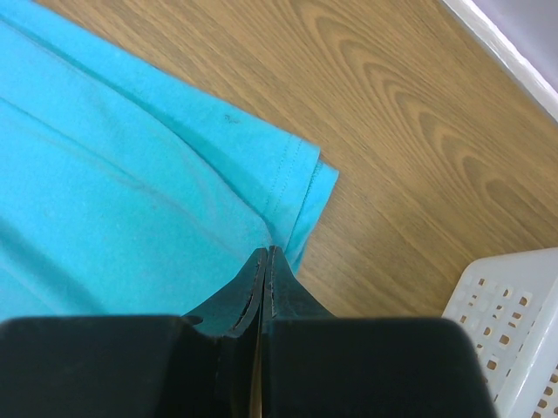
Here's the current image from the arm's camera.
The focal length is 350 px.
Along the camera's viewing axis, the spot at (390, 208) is 222 millimetres out.
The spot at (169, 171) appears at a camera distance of 201 millimetres.
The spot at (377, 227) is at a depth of 222 millimetres.
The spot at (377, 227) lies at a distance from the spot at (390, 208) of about 15 millimetres.
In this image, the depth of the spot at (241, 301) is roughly 87 millimetres.
